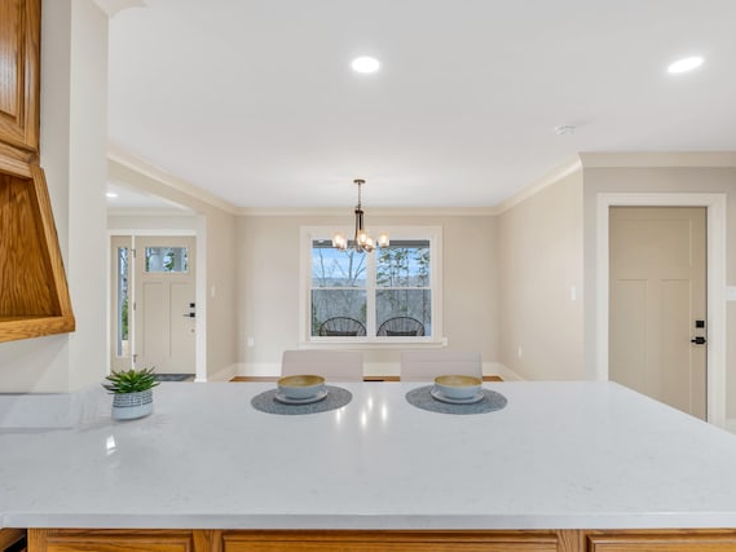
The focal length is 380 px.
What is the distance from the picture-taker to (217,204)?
4.84 meters

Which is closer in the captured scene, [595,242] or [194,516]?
[194,516]

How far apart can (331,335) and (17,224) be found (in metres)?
4.50

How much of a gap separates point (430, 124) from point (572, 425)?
1969 mm

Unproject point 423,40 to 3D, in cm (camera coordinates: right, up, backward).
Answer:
(24, 100, -162)

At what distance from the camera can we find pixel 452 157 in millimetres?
3151

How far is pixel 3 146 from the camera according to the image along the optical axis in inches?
42.9

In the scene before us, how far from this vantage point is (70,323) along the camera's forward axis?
1.19m

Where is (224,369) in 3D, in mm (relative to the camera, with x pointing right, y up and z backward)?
(-1860, -1211, -5062)

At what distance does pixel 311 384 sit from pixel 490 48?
1607 mm

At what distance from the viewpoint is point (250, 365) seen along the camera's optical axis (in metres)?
5.41

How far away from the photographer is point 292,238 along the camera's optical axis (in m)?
5.44

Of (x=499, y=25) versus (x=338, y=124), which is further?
(x=338, y=124)

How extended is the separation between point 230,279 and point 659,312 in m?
4.80

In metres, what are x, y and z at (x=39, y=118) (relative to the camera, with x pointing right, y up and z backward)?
(-1.01, 0.49, -1.22)

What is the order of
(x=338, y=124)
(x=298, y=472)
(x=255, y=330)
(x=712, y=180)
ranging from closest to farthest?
1. (x=298, y=472)
2. (x=338, y=124)
3. (x=712, y=180)
4. (x=255, y=330)

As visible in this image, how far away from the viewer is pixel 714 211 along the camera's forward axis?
9.98ft

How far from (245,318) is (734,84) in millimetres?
5299

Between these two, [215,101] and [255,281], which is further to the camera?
[255,281]

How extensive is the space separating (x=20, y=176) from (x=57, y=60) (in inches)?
16.0

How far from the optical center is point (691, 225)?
3153 millimetres

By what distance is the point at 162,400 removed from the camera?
4.81 feet

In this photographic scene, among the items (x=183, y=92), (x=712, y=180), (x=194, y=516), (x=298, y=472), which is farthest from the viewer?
(x=712, y=180)
